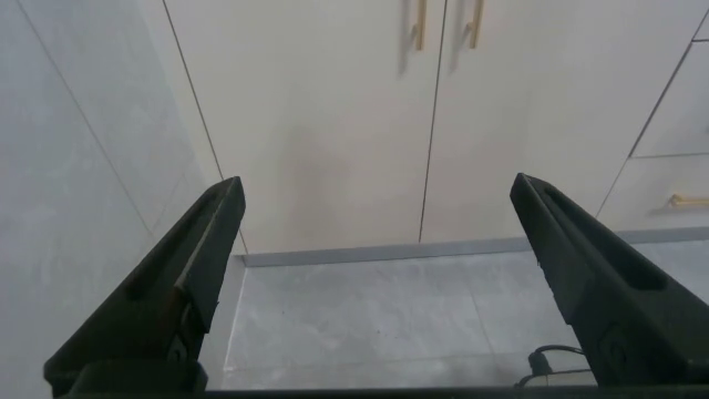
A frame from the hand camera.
Q1. Give the depth of point (x=619, y=92) relative to the camera. Answer in cm.
A1. Estimated at 63.3 centimeters.

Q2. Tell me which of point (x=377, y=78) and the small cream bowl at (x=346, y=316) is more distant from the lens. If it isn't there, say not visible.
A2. not visible

Q3. For this image, determine the depth of the grey floor at (x=377, y=321). Answer in cm. If it isn't there, say not visible.
A3. The grey floor at (x=377, y=321) sits about 83.3 centimeters away.

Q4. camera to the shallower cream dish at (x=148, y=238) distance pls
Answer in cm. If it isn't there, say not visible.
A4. not visible

